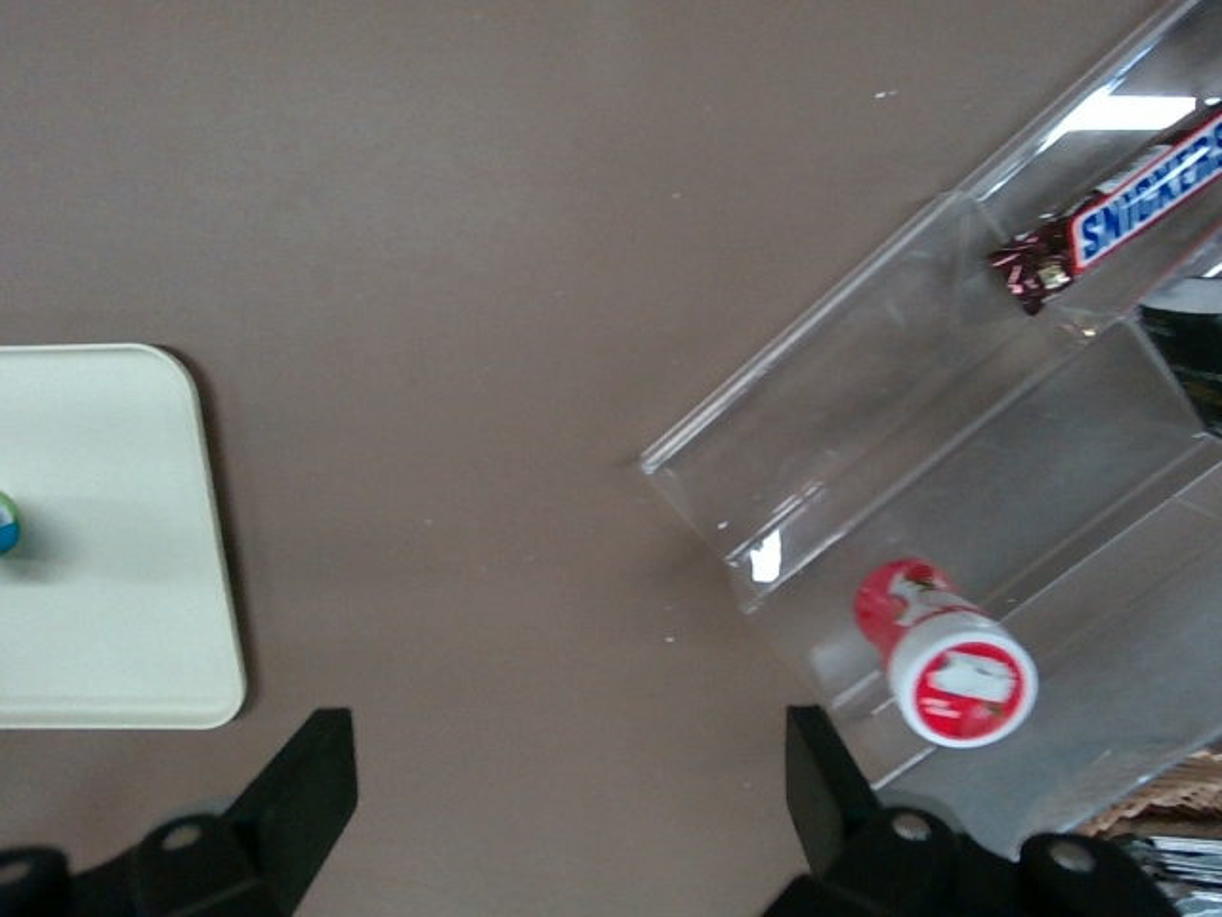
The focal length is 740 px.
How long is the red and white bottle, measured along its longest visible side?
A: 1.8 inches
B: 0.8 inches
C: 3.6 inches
C: 3.6 inches
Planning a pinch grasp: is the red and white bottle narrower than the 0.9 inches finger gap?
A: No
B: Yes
A: No
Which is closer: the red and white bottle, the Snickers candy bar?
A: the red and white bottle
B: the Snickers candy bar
A: the red and white bottle
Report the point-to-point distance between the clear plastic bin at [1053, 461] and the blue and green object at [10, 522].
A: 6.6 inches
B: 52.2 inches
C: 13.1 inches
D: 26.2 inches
D: 26.2 inches
